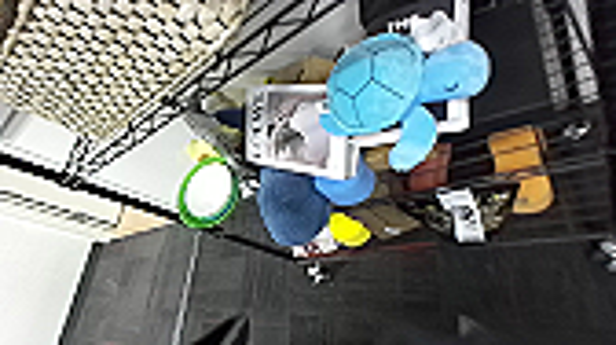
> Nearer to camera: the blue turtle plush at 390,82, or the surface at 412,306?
the blue turtle plush at 390,82
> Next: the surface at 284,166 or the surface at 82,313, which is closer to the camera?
the surface at 284,166
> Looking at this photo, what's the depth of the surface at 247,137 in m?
approximately 0.735 m
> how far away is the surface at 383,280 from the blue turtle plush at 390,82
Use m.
approximately 0.963 m
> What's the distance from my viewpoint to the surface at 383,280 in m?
approximately 1.186 m
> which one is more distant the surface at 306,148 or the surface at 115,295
the surface at 115,295
